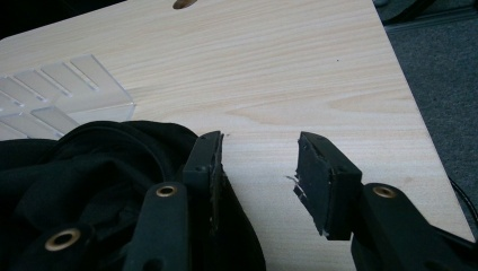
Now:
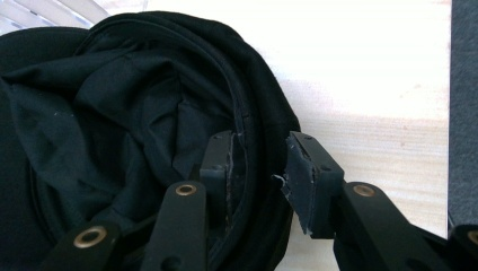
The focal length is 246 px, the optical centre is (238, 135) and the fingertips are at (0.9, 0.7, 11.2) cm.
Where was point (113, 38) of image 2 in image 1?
[79, 148]
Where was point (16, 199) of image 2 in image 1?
out of view
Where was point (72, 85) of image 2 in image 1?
[17, 196]
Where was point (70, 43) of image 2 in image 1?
[33, 153]
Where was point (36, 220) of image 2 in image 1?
out of view
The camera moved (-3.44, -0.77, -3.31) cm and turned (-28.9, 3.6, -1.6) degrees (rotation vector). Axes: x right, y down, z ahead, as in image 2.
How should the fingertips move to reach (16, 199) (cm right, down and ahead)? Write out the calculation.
In image 1: out of view, so can't triangulate
Depth ≈ 18.7 cm
Right of the camera ≈ -17.1 cm
Down from the camera ≈ 4.9 cm
Offset = (right, down, depth) - fingertips = (-17.1, 4.9, 18.7) - (0.9, 0.7, 11.2) = (-18.0, 4.2, 7.5) cm
Between the fingers? no
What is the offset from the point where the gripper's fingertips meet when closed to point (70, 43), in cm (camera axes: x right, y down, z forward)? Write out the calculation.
In image 1: (33, 153)
Lens distortion: small
Corrected for the turn = (33, 153) rotated by (28.9, -3.6, 1.6) degrees = (-18, 11)
Disparity in x = -18 - 70 = -88 px
Pixels from centre = -18 - 238 = -256 px
Depth = (focal length × move right - pixels from centre × move ahead) / disparity = (246 × (-3.44) - (-256) × (-3.31)) / (-88) = (-846.24 - 847.36) / (-88) = -1693.6 / (-88) = 19.2 cm
Right of the camera ≈ -13.3 cm
Down from the camera ≈ -7.2 cm
Offset = (right, down, depth) - fingertips = (-13.3, -7.2, 19.2) - (0.9, 0.7, 11.2) = (-14.2, -7.9, 8.0) cm
Between the fingers? no
